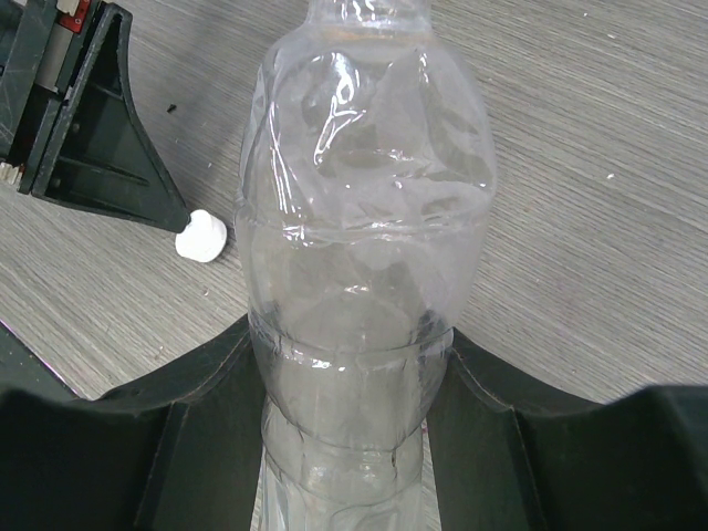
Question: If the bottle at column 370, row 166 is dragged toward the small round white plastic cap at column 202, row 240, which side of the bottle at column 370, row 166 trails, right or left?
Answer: Right

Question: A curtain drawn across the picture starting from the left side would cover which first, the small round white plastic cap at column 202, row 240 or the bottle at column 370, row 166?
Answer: The small round white plastic cap

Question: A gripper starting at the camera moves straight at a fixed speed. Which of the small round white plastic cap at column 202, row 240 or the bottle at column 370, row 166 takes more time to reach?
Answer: The small round white plastic cap

